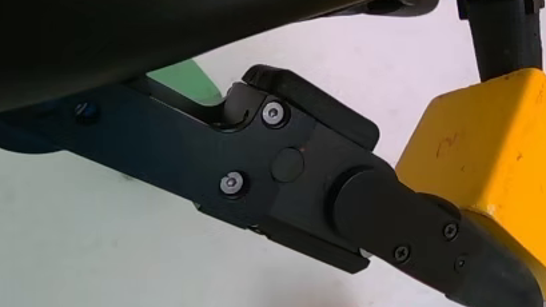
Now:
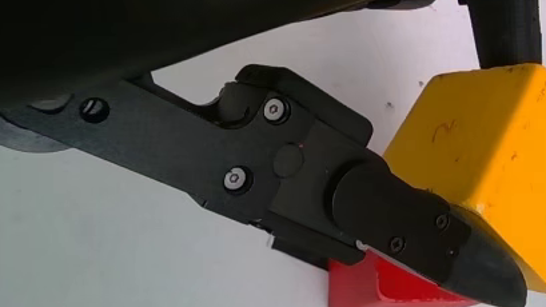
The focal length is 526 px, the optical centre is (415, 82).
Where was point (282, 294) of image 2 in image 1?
out of view
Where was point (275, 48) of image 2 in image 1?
[204, 231]
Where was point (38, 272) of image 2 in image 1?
out of view
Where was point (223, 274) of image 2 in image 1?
out of view
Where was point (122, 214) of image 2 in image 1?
out of view
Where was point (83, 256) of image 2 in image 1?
out of view
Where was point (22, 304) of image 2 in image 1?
out of view
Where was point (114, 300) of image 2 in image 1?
out of view
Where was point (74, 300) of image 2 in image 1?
out of view
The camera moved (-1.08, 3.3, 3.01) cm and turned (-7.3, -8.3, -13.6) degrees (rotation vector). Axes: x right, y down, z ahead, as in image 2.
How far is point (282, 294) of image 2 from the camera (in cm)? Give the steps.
Match in image 1: out of view, so can't triangulate
Estimated depth ≈ 19.9 cm
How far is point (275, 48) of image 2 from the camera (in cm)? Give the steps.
Match in image 1: (204, 231)
Lens distortion: small
Corrected for the turn = (204, 231) rotated by (7.3, 8.3, 13.6) degrees = (272, 115)
Disparity in y = 115 − 48 = 67 px
Pixels from centre = 115 − 82 = 33 px
Depth = (focal length × move down − pixels from centre × move ahead) ÷ disparity = (526 × 3.3 − 33 × 3.01) ÷ 67 = (1735.8 − 99.33) ÷ 67 = 1636.47 ÷ 67 = 24.4 cm
